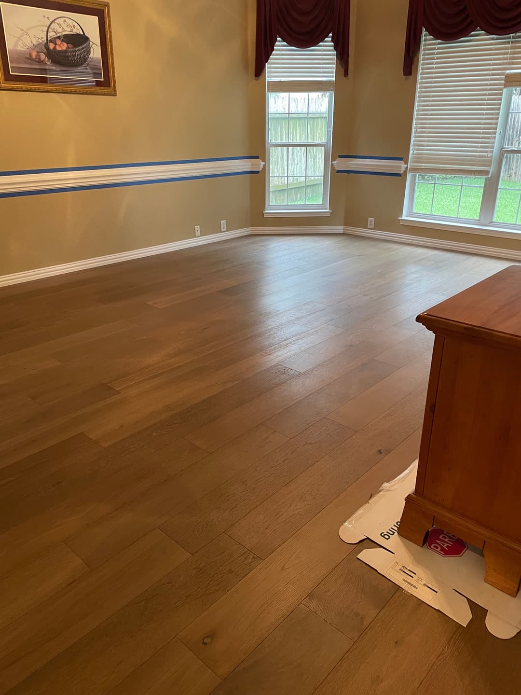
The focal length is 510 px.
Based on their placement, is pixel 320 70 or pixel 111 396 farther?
pixel 320 70

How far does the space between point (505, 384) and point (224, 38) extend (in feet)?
17.2

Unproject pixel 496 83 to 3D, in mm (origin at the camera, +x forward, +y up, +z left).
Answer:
(4938, 2547, -2272)

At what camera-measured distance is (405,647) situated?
1.39 metres

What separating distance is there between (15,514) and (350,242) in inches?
194

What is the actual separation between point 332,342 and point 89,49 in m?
3.34

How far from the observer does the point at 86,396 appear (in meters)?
2.63

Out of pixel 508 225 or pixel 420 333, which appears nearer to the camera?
pixel 420 333

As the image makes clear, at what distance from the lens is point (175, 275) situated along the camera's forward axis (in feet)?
15.4

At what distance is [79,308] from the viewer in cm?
388

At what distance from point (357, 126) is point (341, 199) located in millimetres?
829

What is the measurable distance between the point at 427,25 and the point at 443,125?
946mm

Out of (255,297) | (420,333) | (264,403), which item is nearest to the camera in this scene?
(264,403)

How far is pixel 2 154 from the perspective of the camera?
4102 mm

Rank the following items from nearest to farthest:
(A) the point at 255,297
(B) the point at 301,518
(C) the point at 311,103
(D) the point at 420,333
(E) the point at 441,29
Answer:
(B) the point at 301,518 < (D) the point at 420,333 < (A) the point at 255,297 < (E) the point at 441,29 < (C) the point at 311,103

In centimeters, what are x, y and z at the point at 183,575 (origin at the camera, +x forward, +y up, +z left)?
(160, -71, 24)

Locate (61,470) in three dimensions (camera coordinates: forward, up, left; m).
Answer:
(2.08, -0.50, 0.81)

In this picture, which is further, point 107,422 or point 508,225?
point 508,225

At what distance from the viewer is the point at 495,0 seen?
4570mm

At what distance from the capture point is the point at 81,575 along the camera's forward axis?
1.60m

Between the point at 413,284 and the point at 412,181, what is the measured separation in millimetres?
1897

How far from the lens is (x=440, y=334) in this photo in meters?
1.46

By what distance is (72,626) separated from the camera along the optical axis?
144cm
